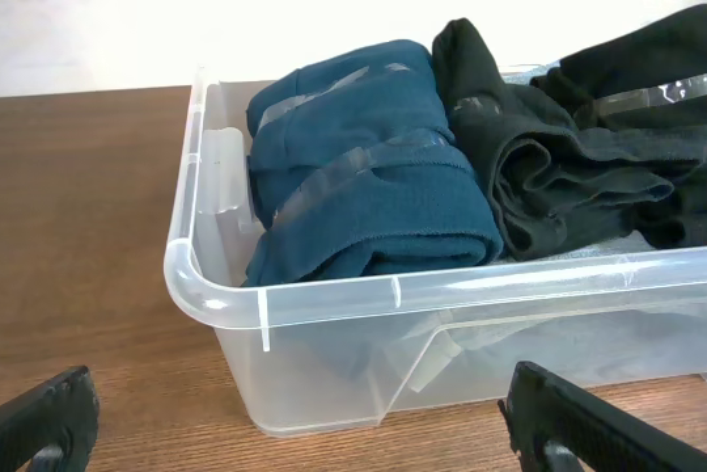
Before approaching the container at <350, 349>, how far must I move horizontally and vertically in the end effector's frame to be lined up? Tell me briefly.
Go 1.8 cm right and 4.4 cm down.
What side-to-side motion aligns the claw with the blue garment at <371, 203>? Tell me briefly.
My estimate is 2.8 cm right.
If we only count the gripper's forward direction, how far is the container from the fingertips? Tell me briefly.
6.4 cm.
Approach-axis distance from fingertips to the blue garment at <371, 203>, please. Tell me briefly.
Estimated 10.3 cm.
